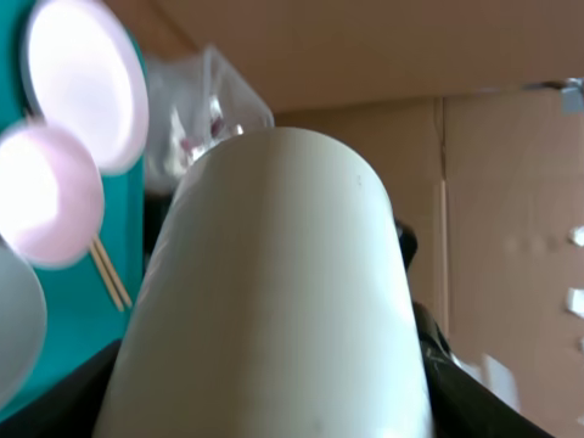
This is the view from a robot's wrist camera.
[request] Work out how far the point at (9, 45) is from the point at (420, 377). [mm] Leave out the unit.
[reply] 414
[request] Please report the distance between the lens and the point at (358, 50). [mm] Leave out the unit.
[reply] 759
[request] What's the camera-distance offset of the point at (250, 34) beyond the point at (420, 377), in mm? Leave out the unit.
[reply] 603
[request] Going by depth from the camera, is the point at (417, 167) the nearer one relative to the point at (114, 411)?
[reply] No.
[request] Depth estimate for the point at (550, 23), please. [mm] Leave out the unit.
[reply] 715
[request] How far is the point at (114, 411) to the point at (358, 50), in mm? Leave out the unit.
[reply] 795
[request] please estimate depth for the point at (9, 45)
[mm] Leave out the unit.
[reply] 328
